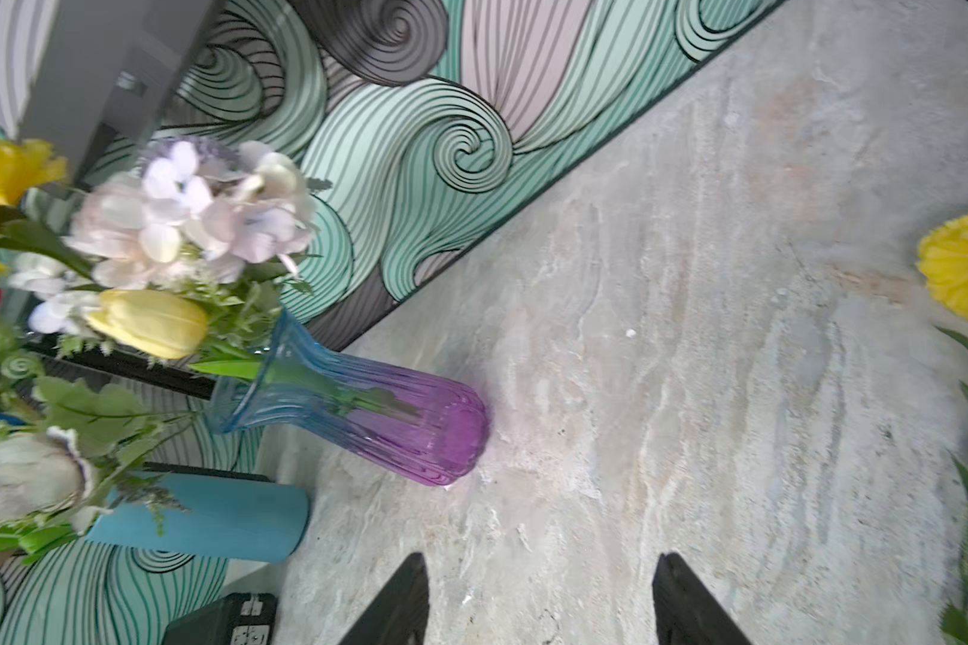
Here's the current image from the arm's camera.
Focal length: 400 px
Between saying the yellow tulip located at 155,322 is on the photo's right and saying it is on the photo's left, which is the mistake, the first or the second? Return JSON.
Answer: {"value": "the first"}
After rotating the image 360 degrees, does the broad green leaf located at 962,339 appear to the left of the yellow tulip located at 155,322? Return JSON.
Answer: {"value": "no"}
In a horizontally flipped, selfie-style version of this photo, is the broad green leaf located at 962,339 on the right or left? Return JSON.
Answer: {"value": "left"}
